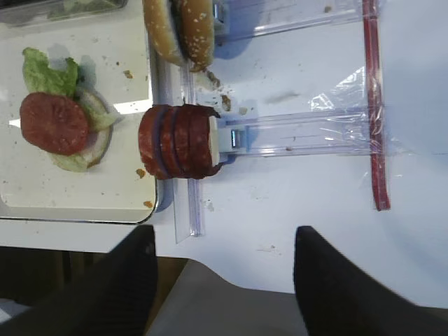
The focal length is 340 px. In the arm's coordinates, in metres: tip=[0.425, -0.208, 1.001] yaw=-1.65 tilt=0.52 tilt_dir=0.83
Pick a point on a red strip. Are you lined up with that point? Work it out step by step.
Red strip: at (380, 176)
Spot straight below the gripper: (314, 183)
Offset right in the image: about 0.052 m
Offset up in the image: about 0.008 m
Image right, in the arm's axes = (cos(yaw), sin(yaw)) = (cos(-1.65), sin(-1.65)) = (-0.079, -0.997)
Image up, in the arm's axes = (-sin(yaw), cos(yaw)) = (0.997, -0.079)
Move = offset right * image right + offset up * image up = 0.052 * (-0.079, -0.997) + 0.008 * (0.997, -0.079) = (0.004, -0.052) m
New position = tip + move = (0.425, -0.208) + (0.004, -0.052) = (0.429, -0.260) m
Length of the move = sqrt(0.004^2 + (-0.052)^2) = 0.052 m
Lined up (within 0.02 m)? 0.052 >= 0.02, so no
